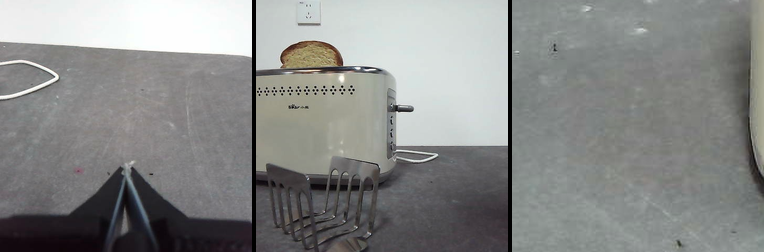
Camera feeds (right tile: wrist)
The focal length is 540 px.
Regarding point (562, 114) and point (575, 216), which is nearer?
point (575, 216)

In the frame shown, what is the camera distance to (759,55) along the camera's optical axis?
24.8 centimetres

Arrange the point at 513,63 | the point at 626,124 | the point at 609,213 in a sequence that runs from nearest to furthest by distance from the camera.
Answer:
the point at 609,213, the point at 626,124, the point at 513,63

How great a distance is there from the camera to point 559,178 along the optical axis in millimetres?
321

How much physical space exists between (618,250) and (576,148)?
9.6 centimetres

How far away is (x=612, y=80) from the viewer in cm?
41.4

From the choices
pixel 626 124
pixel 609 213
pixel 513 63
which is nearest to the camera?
pixel 609 213

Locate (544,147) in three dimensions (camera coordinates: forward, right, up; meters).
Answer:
(0.351, -0.060, -0.014)

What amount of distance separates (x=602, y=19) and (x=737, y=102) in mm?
195

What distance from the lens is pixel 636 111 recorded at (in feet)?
1.225

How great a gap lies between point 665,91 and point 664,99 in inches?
0.44

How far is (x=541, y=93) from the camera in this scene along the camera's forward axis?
0.409m

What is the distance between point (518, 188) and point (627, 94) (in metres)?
0.114

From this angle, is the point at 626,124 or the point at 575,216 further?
the point at 626,124

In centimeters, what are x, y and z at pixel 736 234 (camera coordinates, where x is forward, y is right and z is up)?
(26.5, 4.9, -5.4)

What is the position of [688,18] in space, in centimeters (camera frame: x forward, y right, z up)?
(49.2, 4.5, 9.6)

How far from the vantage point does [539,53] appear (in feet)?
1.539

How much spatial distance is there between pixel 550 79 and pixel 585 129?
0.082 meters

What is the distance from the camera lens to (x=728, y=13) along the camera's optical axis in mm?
489

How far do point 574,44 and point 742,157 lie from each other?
214 mm

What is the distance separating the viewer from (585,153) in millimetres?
339

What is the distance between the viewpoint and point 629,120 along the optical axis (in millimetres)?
366

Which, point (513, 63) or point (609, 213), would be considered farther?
point (513, 63)
